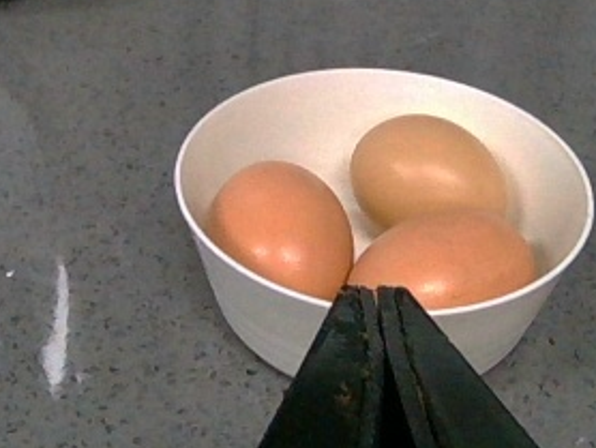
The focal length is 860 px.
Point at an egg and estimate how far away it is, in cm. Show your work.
Position in the image: (275, 217)
Endpoints: (220, 191), (352, 257)
Size in the image = sqrt((352 - 220)^2 + (257 - 191)^2) = 148 px
Actual size: about 4.3 cm
Depth = focal length * actual size / size in the image = 860 * 4.3 / 148 = 25.0 cm
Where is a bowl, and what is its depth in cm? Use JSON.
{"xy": [299, 118], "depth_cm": 29.5}
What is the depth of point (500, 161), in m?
0.279
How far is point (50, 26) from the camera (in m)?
0.437
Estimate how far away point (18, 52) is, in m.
0.413
